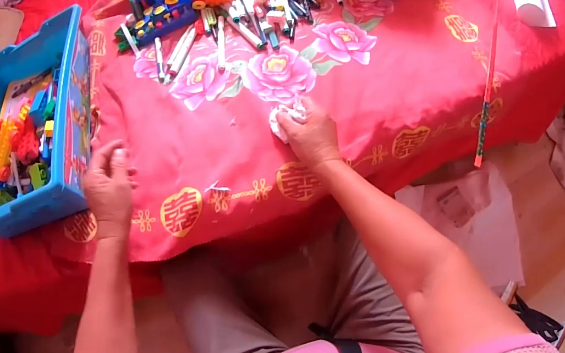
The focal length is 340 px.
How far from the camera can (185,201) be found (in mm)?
472

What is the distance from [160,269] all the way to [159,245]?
97 mm

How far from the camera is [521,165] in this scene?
36.08 inches

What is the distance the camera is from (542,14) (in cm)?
50.2

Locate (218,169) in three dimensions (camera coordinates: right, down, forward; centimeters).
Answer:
(-9.5, -0.9, 49.1)

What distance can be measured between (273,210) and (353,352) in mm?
234

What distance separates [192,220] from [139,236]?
0.316 ft

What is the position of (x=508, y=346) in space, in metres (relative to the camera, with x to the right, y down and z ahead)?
(0.162, 0.128, 0.182)

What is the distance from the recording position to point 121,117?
21.65 inches

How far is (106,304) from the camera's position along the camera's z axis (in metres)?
0.31

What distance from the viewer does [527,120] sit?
2.143 ft

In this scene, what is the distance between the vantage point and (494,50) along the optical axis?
1.693 ft

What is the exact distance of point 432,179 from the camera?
0.93 metres

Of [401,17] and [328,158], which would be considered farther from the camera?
[401,17]

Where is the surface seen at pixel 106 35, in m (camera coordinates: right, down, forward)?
(-0.387, -0.298, 0.617)

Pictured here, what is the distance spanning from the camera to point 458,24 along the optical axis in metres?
0.54

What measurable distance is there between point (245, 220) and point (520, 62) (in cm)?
58.3

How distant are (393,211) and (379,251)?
4.5 cm

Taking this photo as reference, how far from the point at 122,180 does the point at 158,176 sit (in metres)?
0.14
